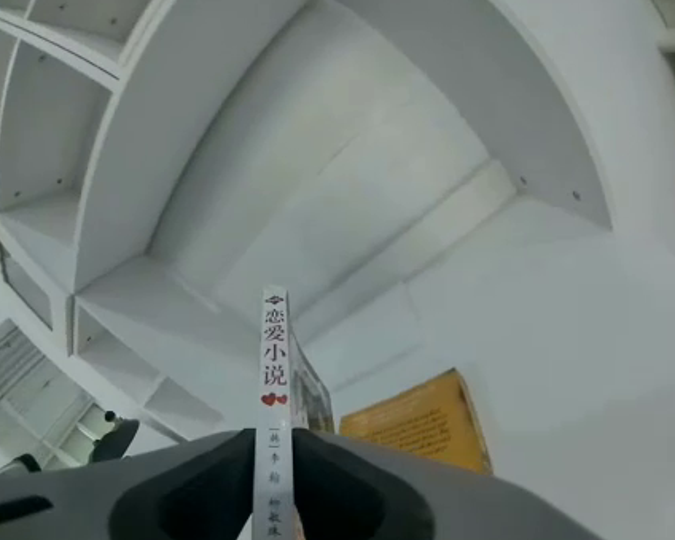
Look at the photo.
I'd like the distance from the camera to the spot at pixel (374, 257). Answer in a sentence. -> Relative to the camera, the spot at pixel (374, 257) sits at a depth of 51.1 cm.
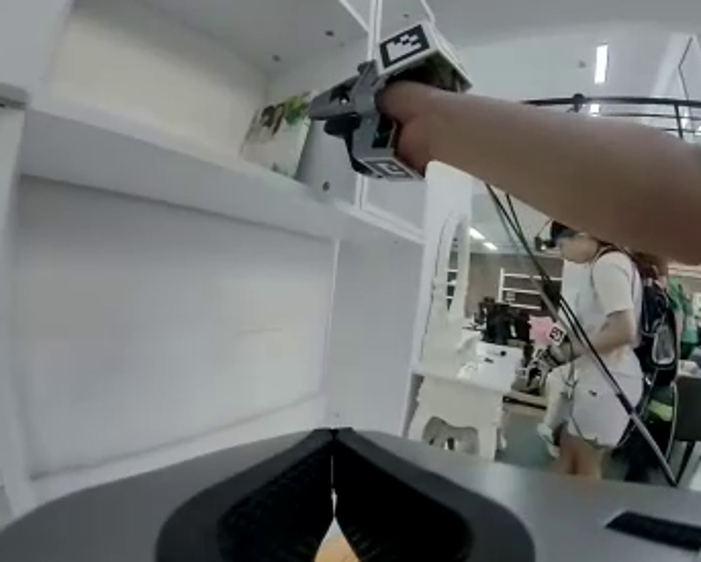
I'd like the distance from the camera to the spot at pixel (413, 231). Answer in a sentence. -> Relative to the camera, the spot at pixel (413, 231) sits at a depth of 65.1 cm.
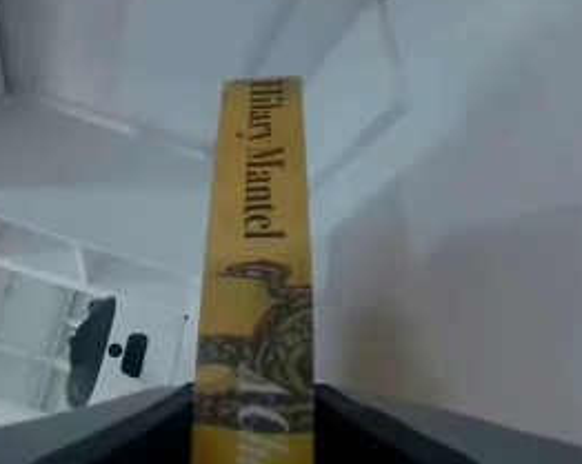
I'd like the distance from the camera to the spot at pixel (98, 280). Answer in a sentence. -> Relative to the camera, the spot at pixel (98, 280) sits at a depth of 68.7 cm.
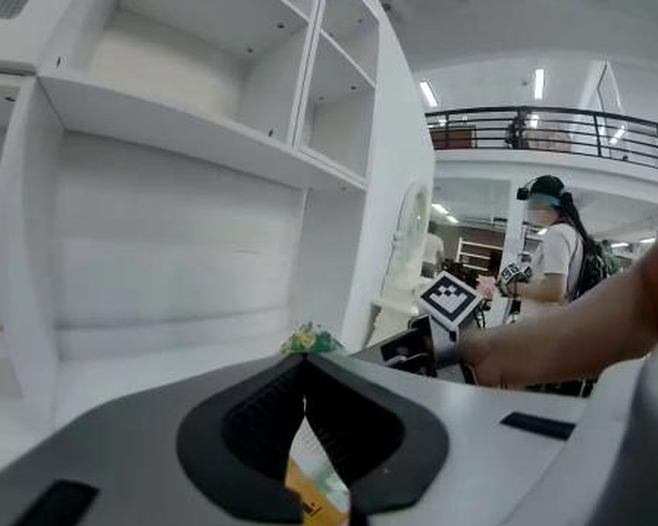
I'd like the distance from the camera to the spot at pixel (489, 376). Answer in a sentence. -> Relative to the camera, the spot at pixel (489, 376) sits at a depth of 22.0 cm.
